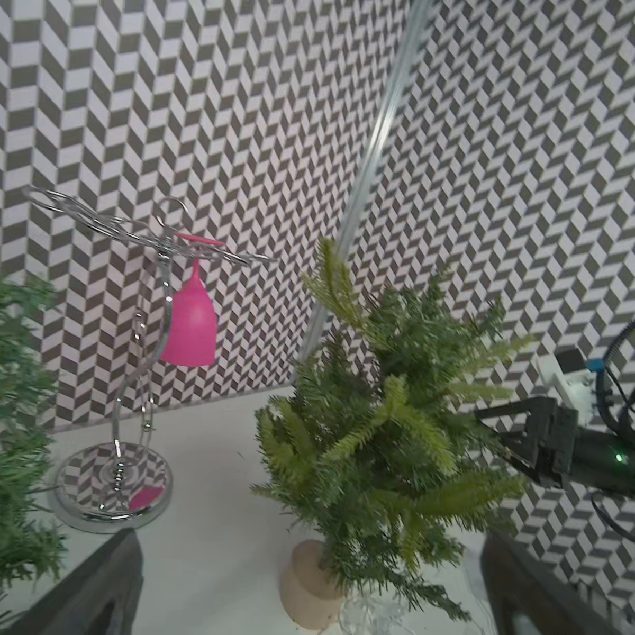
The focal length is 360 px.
Right now, the foliage seen at (380, 472) is 24.3 centimetres from the gripper tips.
